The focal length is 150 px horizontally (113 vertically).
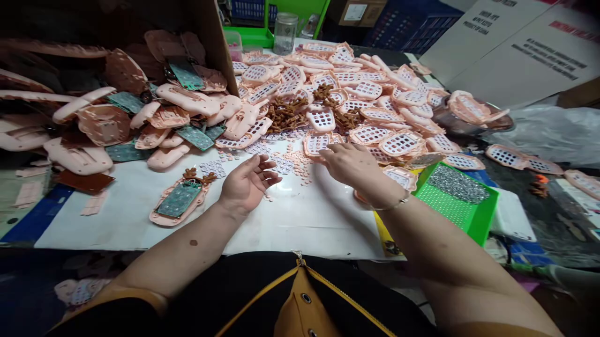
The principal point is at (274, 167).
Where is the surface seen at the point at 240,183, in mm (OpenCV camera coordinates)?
(-48, 29, 210)

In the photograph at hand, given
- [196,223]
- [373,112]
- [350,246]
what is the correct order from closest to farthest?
1. [196,223]
2. [350,246]
3. [373,112]

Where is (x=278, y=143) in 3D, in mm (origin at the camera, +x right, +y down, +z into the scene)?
(8, -79, 372)

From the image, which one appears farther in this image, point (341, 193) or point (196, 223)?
point (341, 193)

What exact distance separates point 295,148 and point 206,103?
230 millimetres

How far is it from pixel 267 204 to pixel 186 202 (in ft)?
0.480

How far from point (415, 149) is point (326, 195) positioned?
0.853ft

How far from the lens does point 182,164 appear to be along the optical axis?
0.322 meters

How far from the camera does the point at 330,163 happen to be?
0.306 metres

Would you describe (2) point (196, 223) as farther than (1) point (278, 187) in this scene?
No

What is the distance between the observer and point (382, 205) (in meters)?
0.228

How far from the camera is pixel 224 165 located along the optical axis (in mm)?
328

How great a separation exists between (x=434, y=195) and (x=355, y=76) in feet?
1.412

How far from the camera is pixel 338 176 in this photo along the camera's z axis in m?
0.288

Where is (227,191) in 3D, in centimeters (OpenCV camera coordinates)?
(-6.6, 4.4, 20.8)

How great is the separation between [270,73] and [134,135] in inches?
14.43

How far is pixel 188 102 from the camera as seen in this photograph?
28.7 cm

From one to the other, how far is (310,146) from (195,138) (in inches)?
10.22

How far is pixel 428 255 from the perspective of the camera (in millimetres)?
189

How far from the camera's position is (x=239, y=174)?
0.683 feet

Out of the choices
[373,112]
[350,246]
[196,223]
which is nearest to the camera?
[196,223]

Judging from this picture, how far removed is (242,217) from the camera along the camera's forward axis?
225 millimetres
